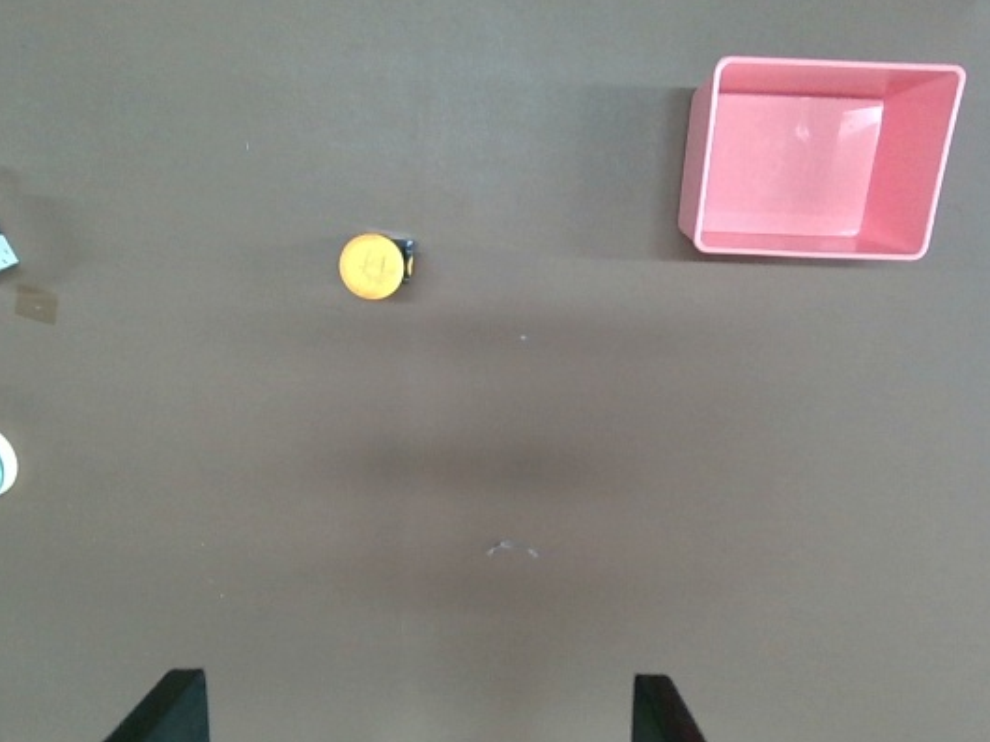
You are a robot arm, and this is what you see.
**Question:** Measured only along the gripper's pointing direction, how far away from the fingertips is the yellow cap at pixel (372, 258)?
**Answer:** 28.8 cm

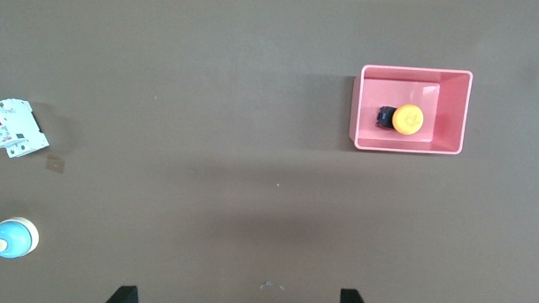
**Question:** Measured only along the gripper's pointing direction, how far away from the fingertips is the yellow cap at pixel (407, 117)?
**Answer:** 28.6 cm

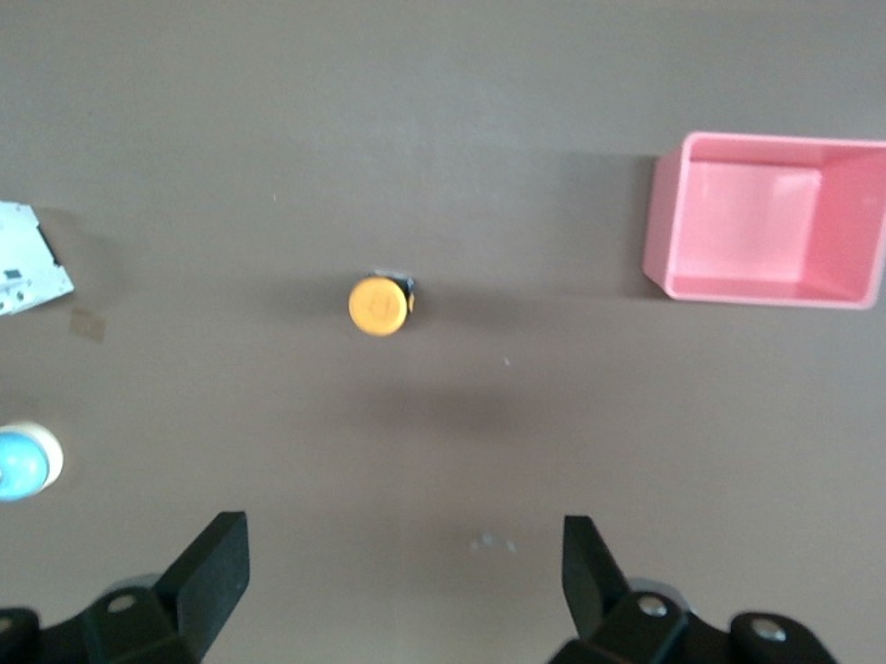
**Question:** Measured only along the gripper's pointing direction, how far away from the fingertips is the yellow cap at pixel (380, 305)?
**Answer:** 20.5 cm

